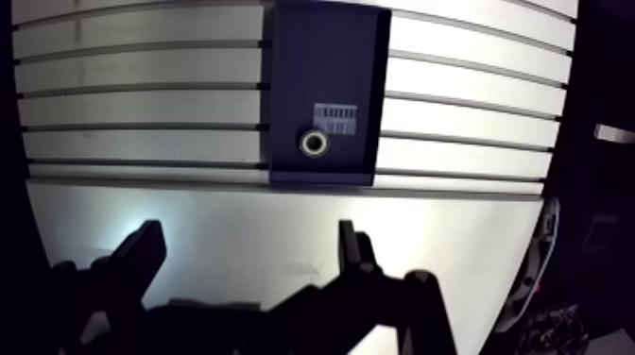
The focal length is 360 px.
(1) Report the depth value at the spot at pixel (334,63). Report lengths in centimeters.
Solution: 39.4cm.
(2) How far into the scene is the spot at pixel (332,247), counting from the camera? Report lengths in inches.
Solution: 19.4in.
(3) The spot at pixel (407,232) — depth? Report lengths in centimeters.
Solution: 48.8cm.
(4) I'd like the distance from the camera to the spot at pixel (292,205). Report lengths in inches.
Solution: 18.2in.
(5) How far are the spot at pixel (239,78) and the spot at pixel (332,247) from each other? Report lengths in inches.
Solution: 10.0in.
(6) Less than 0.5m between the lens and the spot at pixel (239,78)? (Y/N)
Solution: Y.
